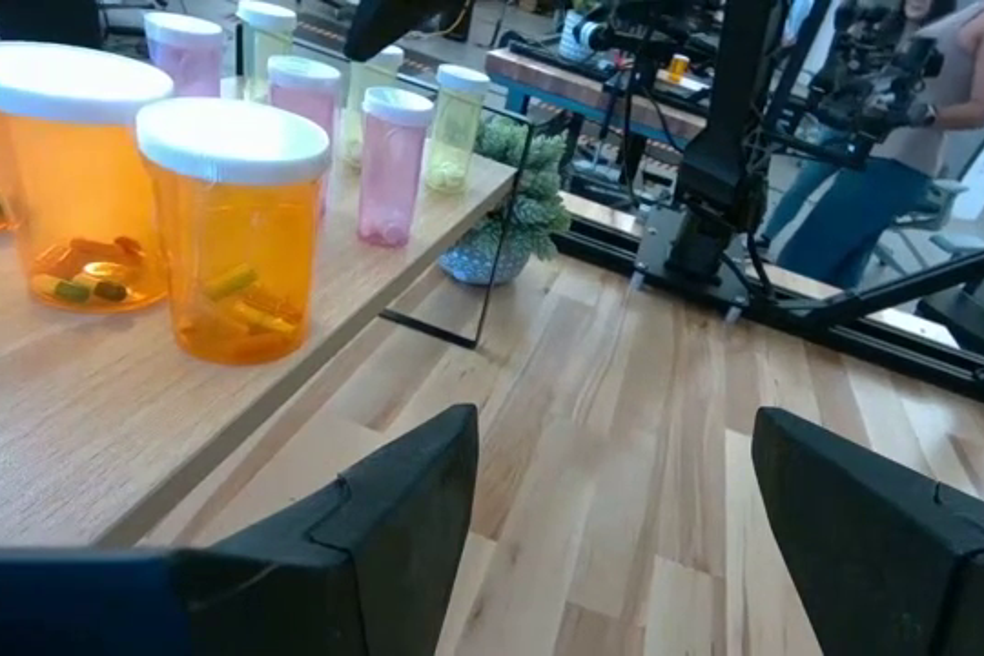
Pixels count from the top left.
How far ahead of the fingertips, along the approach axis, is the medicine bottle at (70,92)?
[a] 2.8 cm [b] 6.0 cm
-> b
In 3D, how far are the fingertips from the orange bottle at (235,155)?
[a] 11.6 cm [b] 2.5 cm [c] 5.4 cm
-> a
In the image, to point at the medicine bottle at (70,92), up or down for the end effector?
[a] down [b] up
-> b
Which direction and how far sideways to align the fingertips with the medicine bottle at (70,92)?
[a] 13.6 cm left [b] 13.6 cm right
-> a
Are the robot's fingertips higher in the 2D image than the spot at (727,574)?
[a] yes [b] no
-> a
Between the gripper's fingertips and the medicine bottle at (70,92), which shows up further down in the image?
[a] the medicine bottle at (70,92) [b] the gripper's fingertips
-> b
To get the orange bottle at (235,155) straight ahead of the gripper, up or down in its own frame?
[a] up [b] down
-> a
